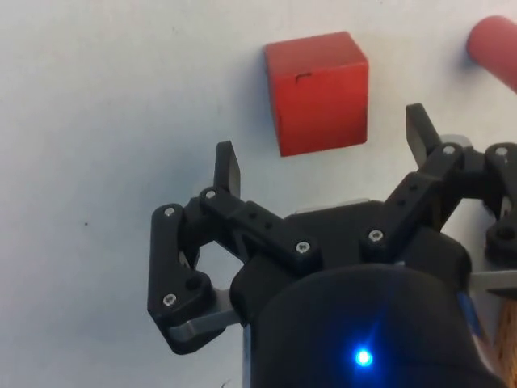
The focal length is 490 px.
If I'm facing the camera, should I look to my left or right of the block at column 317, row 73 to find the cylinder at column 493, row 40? left
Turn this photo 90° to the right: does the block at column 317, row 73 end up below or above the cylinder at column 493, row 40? above
